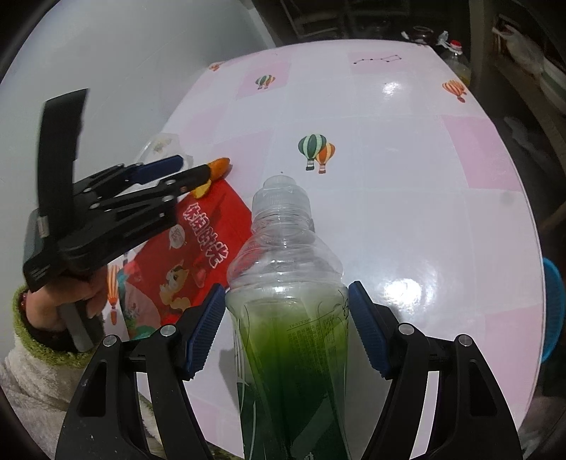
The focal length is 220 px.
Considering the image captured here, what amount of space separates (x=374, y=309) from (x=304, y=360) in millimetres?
38

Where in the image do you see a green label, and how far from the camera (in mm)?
(287, 318), 91 mm

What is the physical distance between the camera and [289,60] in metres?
0.272

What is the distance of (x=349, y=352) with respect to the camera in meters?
0.126

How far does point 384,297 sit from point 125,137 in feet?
1.809

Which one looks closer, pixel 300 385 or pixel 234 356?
pixel 300 385

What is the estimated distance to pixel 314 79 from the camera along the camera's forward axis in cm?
22.9

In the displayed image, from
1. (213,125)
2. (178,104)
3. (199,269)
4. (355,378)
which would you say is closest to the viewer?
(355,378)

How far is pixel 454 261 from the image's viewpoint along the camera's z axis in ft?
0.383

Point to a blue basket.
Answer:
[551,311]

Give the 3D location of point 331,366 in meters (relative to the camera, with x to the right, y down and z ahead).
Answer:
(0.021, 0.062, 0.088)

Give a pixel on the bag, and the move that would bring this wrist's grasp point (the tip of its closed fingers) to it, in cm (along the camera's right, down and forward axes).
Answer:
(191, 255), offset (-9.5, -1.7, 7.3)

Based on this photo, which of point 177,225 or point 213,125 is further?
point 213,125

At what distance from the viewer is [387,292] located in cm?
13.1

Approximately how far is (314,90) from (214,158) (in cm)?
14.9

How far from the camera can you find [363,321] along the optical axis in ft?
0.292

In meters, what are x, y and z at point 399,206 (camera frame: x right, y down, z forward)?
(0.084, -0.022, 0.145)

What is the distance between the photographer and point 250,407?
83 mm

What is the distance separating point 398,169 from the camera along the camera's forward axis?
6.06 inches

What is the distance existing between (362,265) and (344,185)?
6.6 cm
